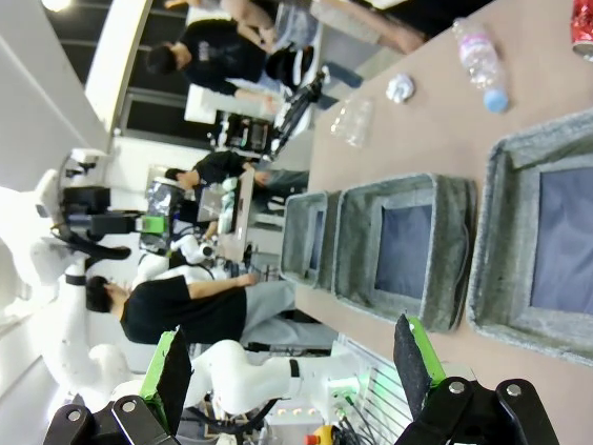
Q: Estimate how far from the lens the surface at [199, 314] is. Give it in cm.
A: About 172.0 centimeters
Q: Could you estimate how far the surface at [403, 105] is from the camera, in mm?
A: About 727 millimeters
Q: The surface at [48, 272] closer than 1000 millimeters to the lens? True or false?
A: True
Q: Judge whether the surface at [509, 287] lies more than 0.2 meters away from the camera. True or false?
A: True
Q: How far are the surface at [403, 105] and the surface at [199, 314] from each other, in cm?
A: About 136.3 centimeters
